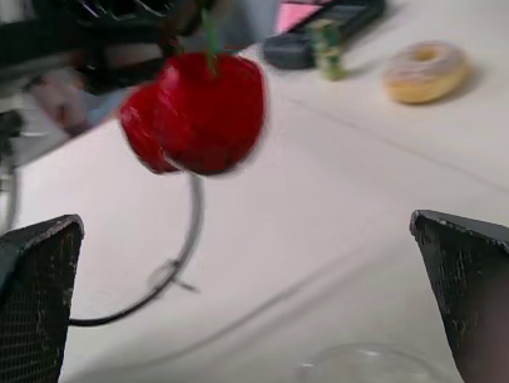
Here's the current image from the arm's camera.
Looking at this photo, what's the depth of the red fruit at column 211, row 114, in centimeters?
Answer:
10.2
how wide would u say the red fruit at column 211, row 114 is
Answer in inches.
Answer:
0.9
